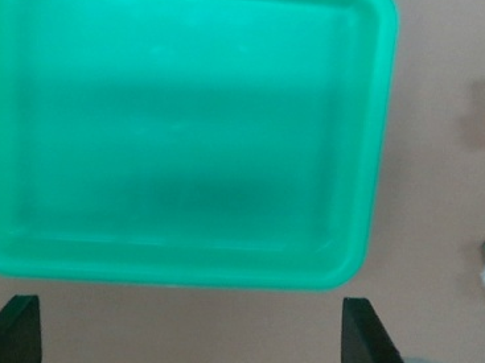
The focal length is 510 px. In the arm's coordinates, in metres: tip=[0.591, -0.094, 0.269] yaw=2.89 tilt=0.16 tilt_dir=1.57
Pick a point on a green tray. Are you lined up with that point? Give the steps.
Green tray: at (175, 119)
Spot straight below the gripper: (199, 113)
Offset right in the image ≈ -0.021 m
Offset up in the image ≈ -0.004 m
Image right, in the arm's axes = (cos(yaw), sin(yaw)) = (cos(2.89), sin(2.89)) = (-0.969, 0.249)
Image up, in the arm's axes = (-sin(yaw), cos(yaw)) = (-0.249, -0.969)
Move = offset right × image right + offset up × image up = -0.021 × (-0.969, 0.249) + (-0.004) × (-0.249, -0.969) = (0.021, -0.001) m
Goal = tip + move = (0.591, -0.094) + (0.021, -0.001) = (0.612, -0.095) m
Distance to move = √(0.021² + (-0.001)²) = 0.021 m
Lined up (within 0.02 m)? 0.021 ≥ 0.02, so no
